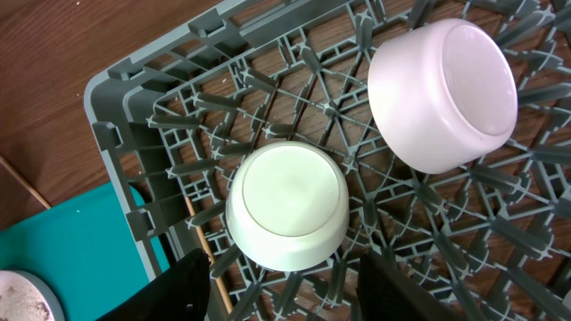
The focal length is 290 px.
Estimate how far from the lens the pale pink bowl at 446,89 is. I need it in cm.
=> approx. 18.0 cm
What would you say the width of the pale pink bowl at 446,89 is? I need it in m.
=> approx. 0.104 m
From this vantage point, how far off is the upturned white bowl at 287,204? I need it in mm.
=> approx. 234 mm
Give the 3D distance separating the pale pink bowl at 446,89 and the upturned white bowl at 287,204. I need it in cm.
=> approx. 13.8 cm
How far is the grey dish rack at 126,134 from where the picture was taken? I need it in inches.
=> approx. 12.2 in
